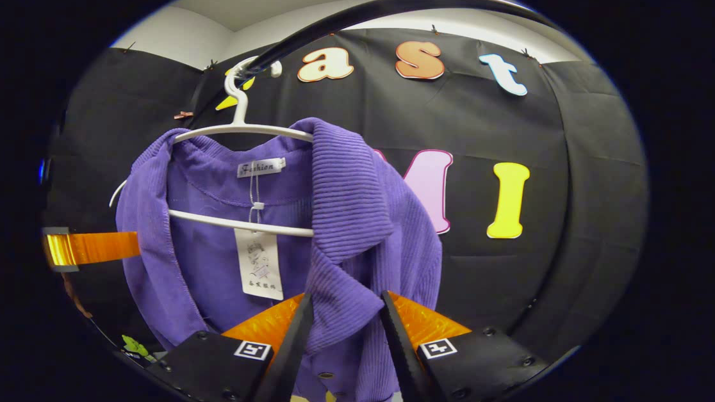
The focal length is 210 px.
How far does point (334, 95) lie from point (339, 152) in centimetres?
66.2

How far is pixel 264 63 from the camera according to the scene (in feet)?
0.428

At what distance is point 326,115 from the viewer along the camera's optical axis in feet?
2.162

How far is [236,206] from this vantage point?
0.172m

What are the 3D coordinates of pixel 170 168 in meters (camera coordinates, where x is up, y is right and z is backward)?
(0.043, -0.208, -0.155)

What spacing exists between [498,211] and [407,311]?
0.602m

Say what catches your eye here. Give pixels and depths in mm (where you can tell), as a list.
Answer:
- white plastic hanger [241, 128]
- purple ribbed-knit cardigan [343, 222]: 123 mm

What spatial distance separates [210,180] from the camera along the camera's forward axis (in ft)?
0.553

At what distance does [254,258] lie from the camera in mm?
172

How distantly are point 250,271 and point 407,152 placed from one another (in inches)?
22.10

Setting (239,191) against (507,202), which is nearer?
(239,191)

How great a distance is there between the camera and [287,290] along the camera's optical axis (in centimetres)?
16.9

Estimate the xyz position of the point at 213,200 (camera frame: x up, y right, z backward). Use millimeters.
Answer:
(1, -146, -170)

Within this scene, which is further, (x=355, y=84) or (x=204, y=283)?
(x=355, y=84)

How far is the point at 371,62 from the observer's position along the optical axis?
2.072 ft

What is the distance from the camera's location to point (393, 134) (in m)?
0.615

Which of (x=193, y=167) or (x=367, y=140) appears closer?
(x=193, y=167)

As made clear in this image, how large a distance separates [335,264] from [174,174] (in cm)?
20.7
